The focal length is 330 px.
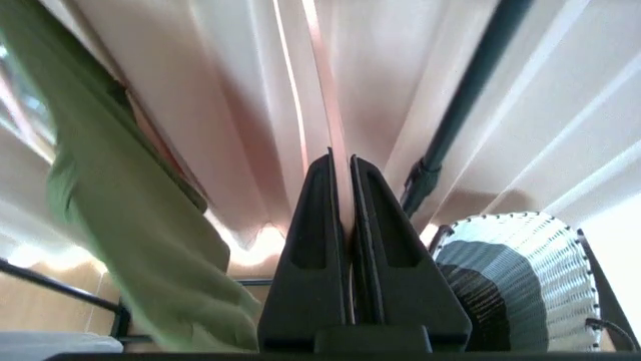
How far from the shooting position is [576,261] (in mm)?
651

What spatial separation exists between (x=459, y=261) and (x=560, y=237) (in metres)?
0.25

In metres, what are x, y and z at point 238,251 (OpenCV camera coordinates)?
(-0.267, 0.232, 1.077)

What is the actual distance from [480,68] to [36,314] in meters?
1.35

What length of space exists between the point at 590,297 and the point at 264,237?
0.85 m

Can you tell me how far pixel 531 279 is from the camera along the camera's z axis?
77.2 centimetres

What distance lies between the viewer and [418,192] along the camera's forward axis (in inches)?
14.78

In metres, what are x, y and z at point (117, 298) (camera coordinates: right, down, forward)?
(-0.636, 0.369, 1.014)

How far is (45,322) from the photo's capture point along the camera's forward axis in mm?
987

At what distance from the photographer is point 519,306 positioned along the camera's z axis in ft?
2.62

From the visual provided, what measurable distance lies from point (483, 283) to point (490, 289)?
0.02 meters

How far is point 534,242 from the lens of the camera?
719 mm

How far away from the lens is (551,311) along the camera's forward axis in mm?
692

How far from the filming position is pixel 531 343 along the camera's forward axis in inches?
28.49

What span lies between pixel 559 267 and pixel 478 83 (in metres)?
0.65

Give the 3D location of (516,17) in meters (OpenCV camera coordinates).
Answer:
(0.122, -0.102, 0.200)

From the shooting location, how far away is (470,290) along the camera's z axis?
36.25 inches

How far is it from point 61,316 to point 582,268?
139.2 centimetres
